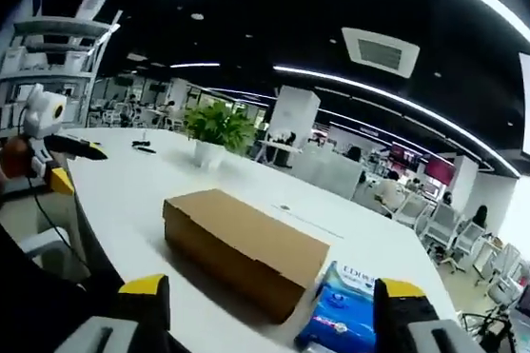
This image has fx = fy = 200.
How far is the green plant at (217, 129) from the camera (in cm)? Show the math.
Real size: about 17.9 cm
Endpoints: (213, 143), (225, 106)
Size in the image = sqrt((225 - 213)^2 + (143 - 106)^2) = 39 px
Depth = focal length * real size / size in the image = 200 * 17.9 / 39 = 91.8 cm
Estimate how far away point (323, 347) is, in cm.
20.3
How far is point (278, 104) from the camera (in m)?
5.422
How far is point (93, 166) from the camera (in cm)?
57.0
